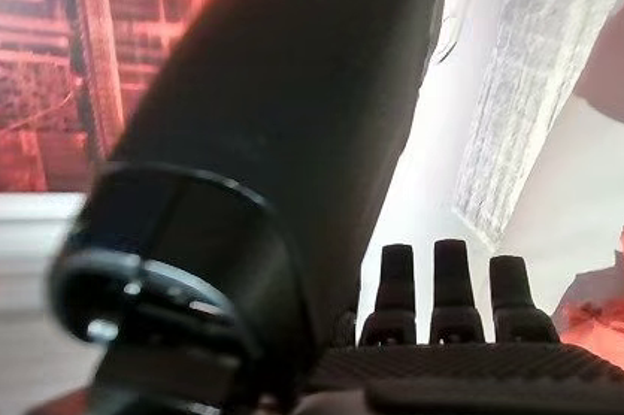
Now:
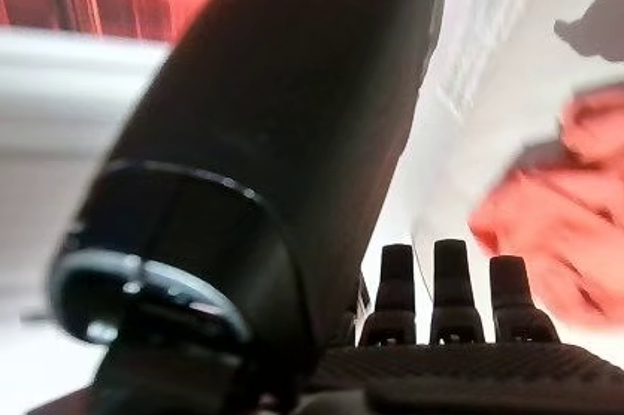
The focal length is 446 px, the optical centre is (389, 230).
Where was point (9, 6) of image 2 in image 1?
[48, 172]
